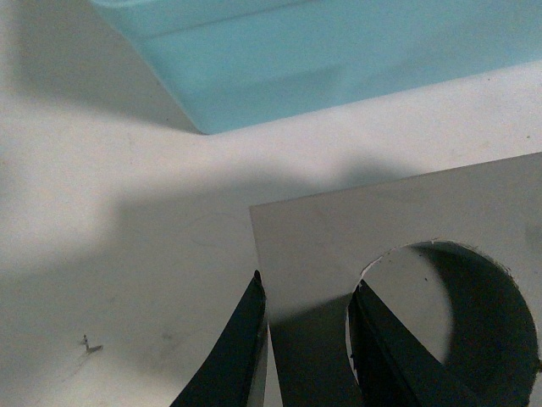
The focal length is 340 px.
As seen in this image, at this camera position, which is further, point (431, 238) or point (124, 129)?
point (124, 129)

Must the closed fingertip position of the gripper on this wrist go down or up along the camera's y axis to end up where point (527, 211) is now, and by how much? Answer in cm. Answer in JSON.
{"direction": "up", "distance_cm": 2.0}

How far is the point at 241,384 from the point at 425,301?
71mm

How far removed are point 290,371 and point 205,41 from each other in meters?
0.11

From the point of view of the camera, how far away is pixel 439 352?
10.7cm

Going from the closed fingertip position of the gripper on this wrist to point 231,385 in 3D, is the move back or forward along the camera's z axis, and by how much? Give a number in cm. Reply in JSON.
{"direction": "back", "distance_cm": 4.0}

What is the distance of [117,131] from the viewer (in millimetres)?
201

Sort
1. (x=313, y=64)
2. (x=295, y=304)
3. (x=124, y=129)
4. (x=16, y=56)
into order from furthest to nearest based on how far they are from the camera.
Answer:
(x=16, y=56) > (x=124, y=129) > (x=313, y=64) > (x=295, y=304)

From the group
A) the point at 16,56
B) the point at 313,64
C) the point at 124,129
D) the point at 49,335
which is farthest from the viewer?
the point at 16,56

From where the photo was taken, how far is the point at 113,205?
0.19m

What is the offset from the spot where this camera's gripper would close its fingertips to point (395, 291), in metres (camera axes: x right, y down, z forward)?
(0.031, 0.005, 0.005)

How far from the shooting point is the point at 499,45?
0.542 feet

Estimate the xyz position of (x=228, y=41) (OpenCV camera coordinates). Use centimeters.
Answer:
(-1.5, -5.9, 11.9)

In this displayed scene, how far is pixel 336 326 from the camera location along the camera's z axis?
0.09 m

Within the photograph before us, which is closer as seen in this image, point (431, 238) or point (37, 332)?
point (431, 238)

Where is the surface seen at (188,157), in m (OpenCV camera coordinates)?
(-0.047, -0.029, 0.193)

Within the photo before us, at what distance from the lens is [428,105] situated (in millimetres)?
191

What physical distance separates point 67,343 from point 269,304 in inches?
5.40

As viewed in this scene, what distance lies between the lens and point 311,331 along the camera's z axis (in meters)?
0.09

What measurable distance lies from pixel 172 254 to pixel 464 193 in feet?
0.46

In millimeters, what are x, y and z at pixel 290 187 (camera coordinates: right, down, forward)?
(11, -11, 184)

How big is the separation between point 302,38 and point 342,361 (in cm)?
11.0

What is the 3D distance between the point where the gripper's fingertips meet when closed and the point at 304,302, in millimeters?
12

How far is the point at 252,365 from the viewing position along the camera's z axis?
67 mm

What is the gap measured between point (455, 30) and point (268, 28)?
86mm

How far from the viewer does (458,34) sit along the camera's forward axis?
0.15 m

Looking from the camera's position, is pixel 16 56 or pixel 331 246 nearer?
pixel 331 246
